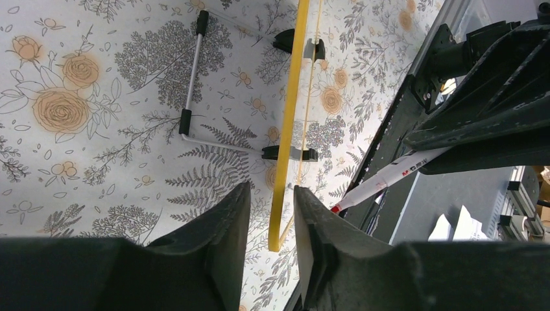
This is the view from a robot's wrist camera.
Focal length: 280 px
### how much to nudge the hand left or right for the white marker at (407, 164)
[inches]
Right: 2.8 inches

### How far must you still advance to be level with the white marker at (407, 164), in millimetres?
Roughly 11 millimetres

